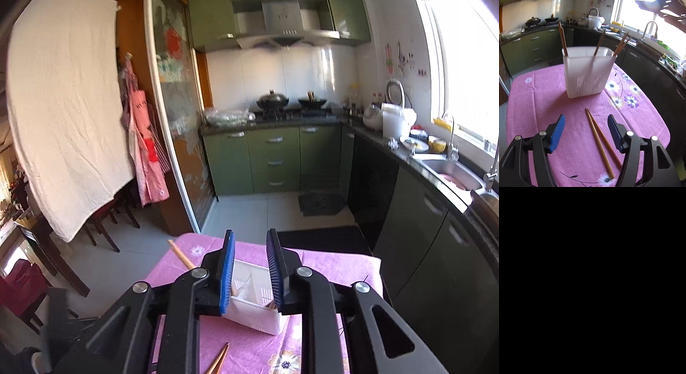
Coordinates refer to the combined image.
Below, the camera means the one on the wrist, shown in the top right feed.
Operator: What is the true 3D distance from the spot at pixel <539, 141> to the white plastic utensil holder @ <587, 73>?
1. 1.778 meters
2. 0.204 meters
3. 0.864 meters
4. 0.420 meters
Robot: 2
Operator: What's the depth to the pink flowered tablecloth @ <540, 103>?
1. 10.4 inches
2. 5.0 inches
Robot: 1
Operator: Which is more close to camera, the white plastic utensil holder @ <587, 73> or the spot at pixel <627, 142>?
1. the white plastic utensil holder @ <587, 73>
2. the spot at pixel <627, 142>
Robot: 2
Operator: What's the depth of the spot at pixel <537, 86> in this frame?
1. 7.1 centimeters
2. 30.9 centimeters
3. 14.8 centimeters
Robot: 2
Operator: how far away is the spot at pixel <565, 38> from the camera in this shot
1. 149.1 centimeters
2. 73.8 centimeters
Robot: 1
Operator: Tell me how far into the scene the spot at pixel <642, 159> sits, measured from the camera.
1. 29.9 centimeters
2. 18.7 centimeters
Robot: 2
